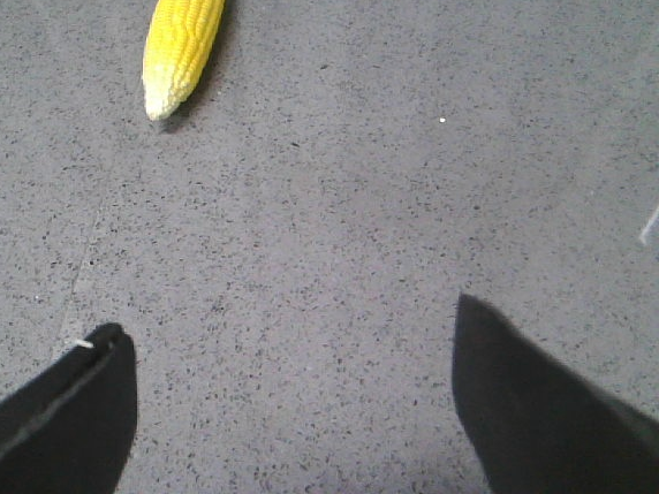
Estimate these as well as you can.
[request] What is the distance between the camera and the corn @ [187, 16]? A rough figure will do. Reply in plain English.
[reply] Looking through the camera, the corn @ [187, 16] is about 0.42 m away.
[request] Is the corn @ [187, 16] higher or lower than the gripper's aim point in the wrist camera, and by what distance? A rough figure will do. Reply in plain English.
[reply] From the hand camera's perspective, the corn @ [187, 16] is offset from the gripper centerline by 0.05 m up.
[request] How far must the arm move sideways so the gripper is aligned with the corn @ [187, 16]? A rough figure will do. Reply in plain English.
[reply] The left/right gap between the gripper fingers and the corn @ [187, 16] measures 0.08 m to the left.
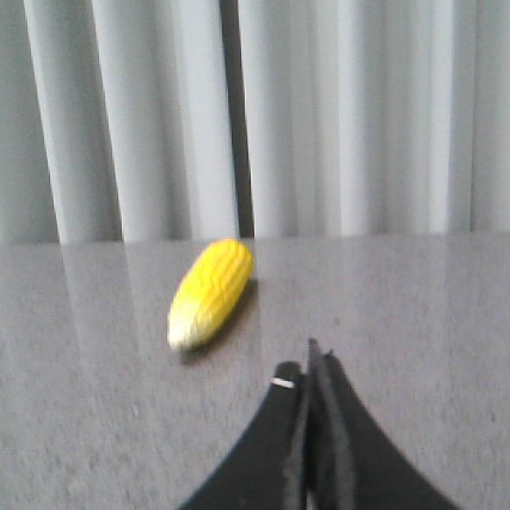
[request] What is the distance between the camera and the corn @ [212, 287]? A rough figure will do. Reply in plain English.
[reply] Looking through the camera, the corn @ [212, 287] is about 0.48 m away.
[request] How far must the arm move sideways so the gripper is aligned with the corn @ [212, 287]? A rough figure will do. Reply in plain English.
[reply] The left/right gap between the gripper fingers and the corn @ [212, 287] measures 0.08 m to the left.
